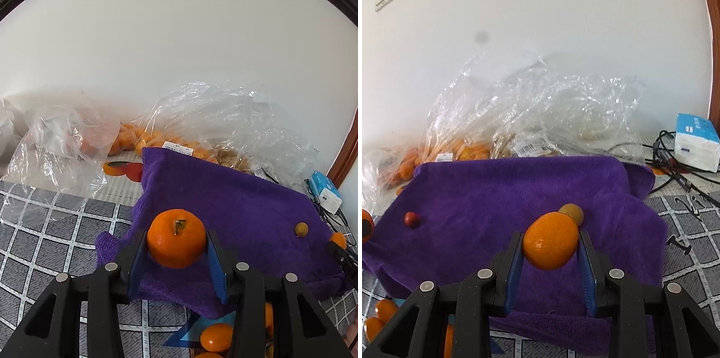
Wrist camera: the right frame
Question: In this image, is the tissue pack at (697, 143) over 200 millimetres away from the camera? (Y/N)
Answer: Y

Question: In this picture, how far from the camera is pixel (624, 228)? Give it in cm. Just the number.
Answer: 15.8

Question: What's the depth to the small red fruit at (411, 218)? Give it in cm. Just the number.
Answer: 22.9

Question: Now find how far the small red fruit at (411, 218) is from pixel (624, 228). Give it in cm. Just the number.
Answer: 27.0

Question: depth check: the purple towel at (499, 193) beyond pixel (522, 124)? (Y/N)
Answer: N

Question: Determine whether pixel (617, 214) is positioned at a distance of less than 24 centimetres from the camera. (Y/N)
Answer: Y

